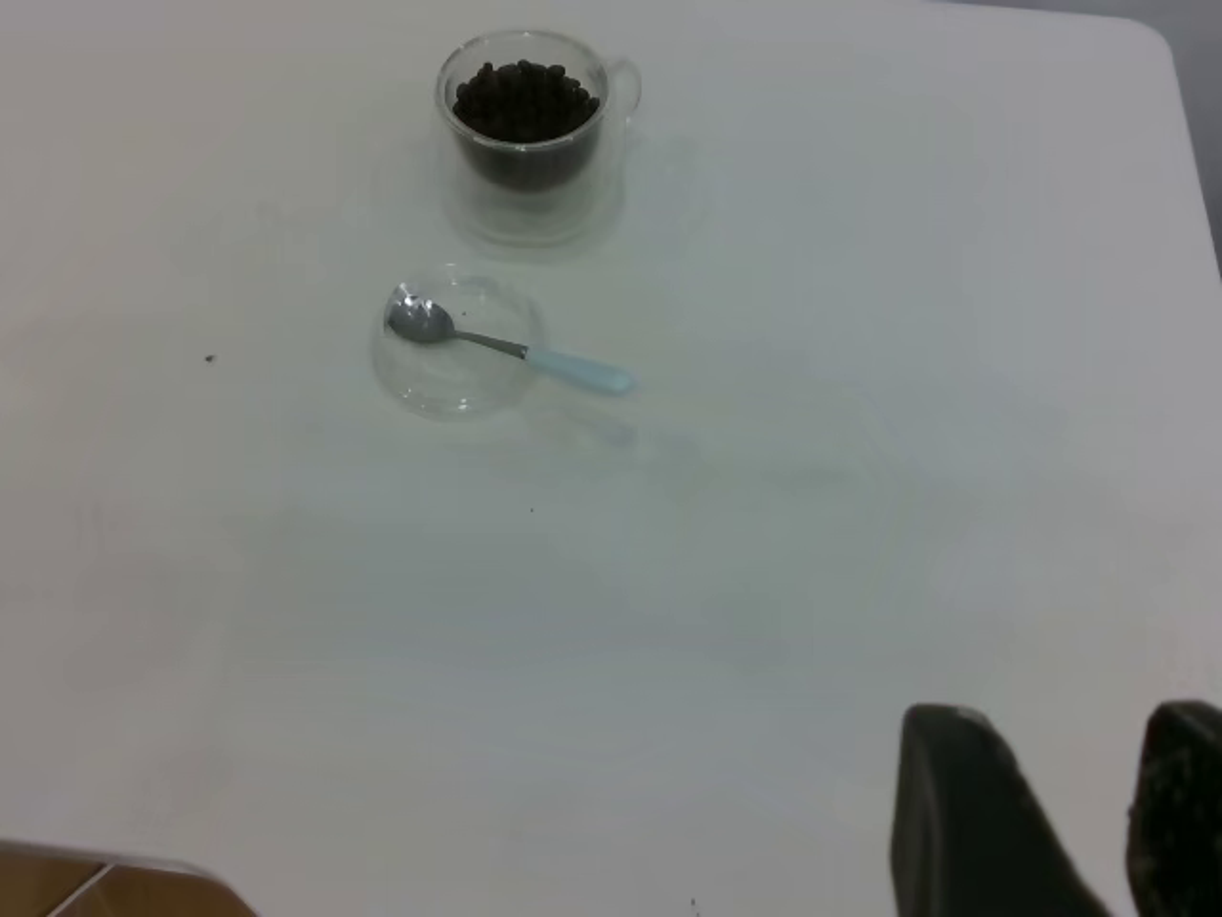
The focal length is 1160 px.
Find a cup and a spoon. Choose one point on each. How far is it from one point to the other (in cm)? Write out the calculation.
Cup: pixel (510, 191), depth ≈ 59.4 cm
Spoon: pixel (417, 319), depth ≈ 58.6 cm
Gap across the image ≈ 8.1 cm
Depth gap = 59.4 − 58.6 = 0.8 cm
Distance = √(gap across the image² + depth gap²) = √(8.1² + 0.8²) = 8.1 cm
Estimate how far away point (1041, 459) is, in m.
0.55
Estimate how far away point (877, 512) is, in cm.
53.3
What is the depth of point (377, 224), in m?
0.63
